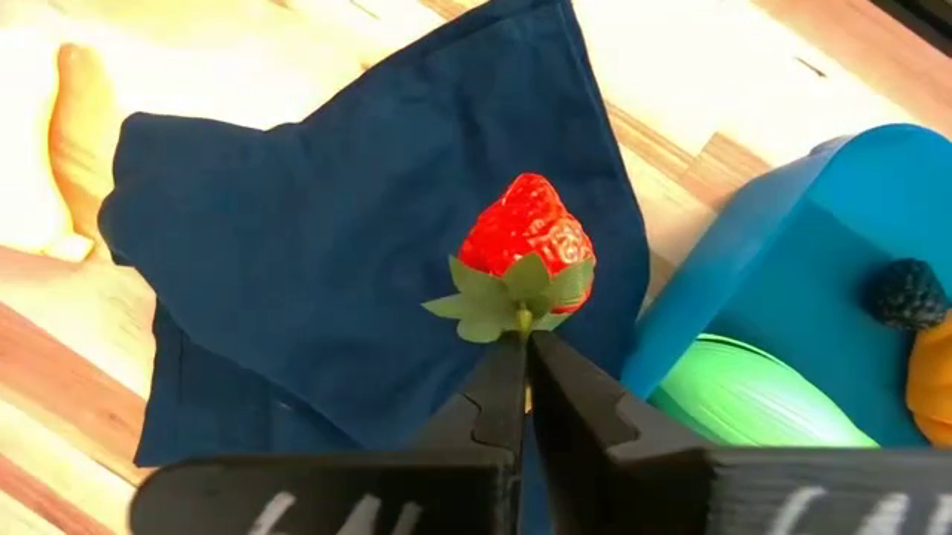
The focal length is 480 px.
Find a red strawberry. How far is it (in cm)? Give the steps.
Position in the image: (524, 237)
Edge pixels: (458, 333), (573, 217)
Size in the image = sqrt((573 - 458)**2 + (333 - 217)**2) = 163 px
Physical size ~ 3.9 cm
Depth = focal length * physical size / size in the image = 480 * 3.9 / 163 = 11.5 cm
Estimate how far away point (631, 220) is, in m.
0.191
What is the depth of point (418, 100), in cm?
19.4
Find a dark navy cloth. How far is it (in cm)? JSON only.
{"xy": [342, 237], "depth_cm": 18.3}
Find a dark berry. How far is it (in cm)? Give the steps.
Position in the image: (900, 292)
Edge pixels: (887, 265), (919, 330)
Size in the image = sqrt((919 - 887)**2 + (330 - 265)**2) = 72 px
Physical size ~ 2.7 cm
Depth = focal length * physical size / size in the image = 480 * 2.7 / 72 = 18.0 cm
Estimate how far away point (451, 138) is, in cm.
19.6
